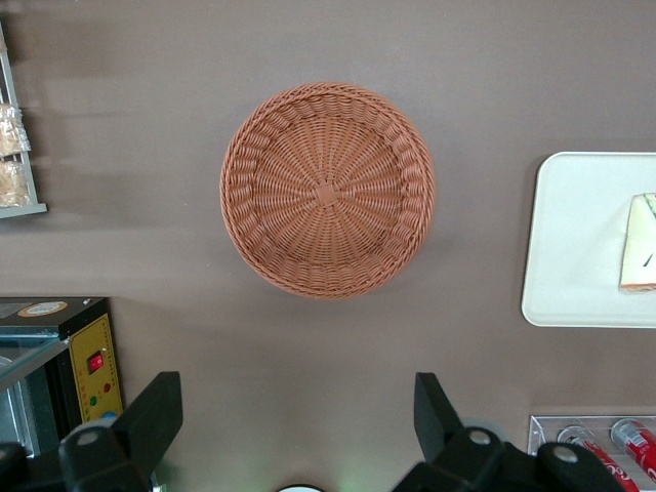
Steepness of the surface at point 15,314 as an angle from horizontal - 87°
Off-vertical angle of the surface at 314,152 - 88°
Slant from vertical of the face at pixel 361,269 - 38°
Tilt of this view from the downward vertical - 13°
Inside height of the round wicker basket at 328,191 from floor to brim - 52 millimetres
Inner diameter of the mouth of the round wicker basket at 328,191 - 275 millimetres
